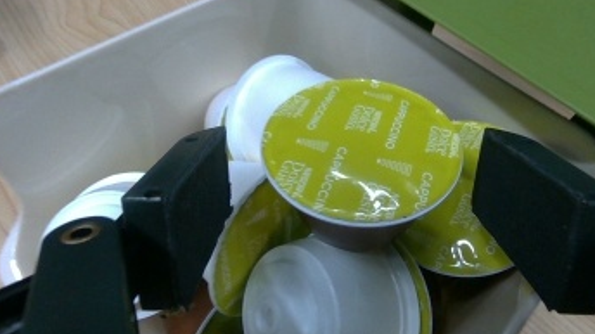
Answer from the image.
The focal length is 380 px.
Input: Sliding the white box located at column 130, row 77 straight sideways out of the frame, which way is the shorter trip, left or right?
Output: left
Input: Which side edge of the frame is the white box located at column 130, row 77 closest to: right or left?
Output: left
